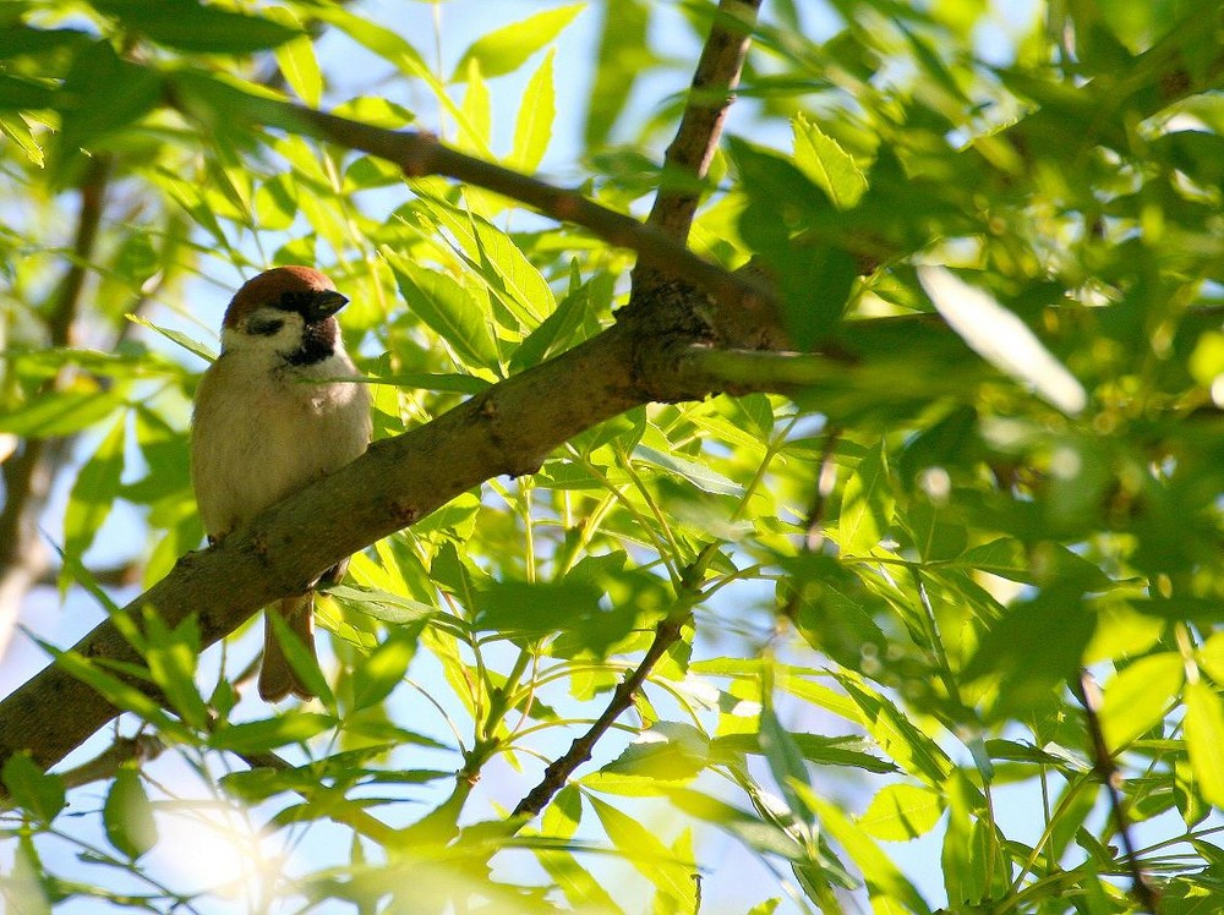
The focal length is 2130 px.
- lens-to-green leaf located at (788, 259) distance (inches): 21.1
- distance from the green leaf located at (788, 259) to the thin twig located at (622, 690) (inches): 8.4
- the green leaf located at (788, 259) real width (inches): 0.8
